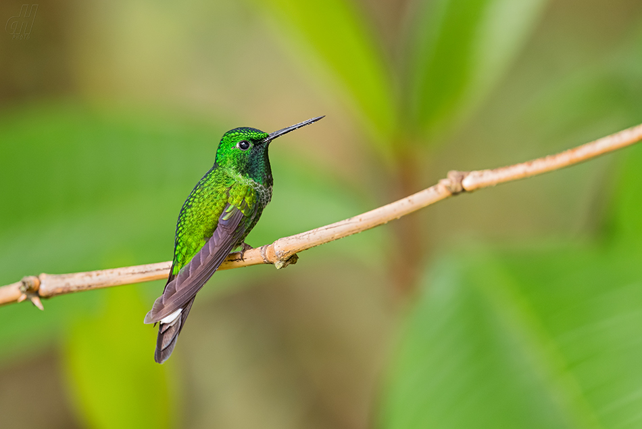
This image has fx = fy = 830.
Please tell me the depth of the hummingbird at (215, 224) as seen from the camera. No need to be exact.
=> 25 centimeters
